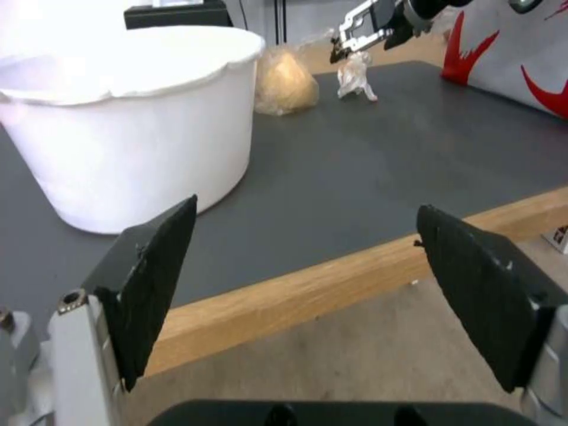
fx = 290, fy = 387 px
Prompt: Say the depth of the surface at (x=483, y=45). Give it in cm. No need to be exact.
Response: Approximately 42 centimeters.

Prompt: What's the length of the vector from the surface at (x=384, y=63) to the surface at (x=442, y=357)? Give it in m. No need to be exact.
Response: Approximately 0.90 meters.

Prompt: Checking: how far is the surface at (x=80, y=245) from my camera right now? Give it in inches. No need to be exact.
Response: Approximately 9 inches.

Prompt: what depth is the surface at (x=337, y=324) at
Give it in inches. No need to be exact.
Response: Approximately 47 inches.

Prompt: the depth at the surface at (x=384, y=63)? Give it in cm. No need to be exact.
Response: Approximately 62 centimeters.

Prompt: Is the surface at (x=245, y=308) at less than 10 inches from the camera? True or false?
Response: True.

